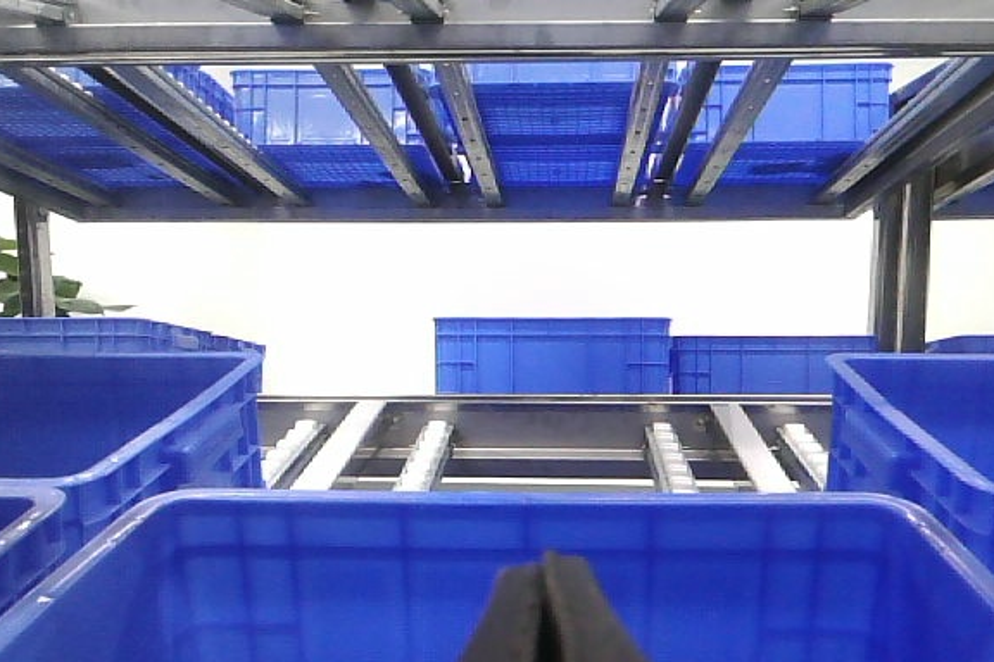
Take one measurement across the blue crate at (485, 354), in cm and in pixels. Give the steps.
True size ~ 36.5 cm
Opposite edges: (437, 355), (668, 357)
Size in the image = sqrt((668 - 437)**2 + (357 - 355)**2) = 231 px
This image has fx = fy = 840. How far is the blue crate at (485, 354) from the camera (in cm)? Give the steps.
Distance from the camera = focal length * true size / size in the image = 840 * 36.5 / 231 = 132.7 cm
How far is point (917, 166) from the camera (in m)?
1.424
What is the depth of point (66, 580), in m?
0.384
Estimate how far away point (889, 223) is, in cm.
160.5
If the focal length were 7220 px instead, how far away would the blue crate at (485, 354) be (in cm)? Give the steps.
Distance from the camera = focal length * true size / size in the image = 7220 * 36.5 / 231 = 1140.8 cm
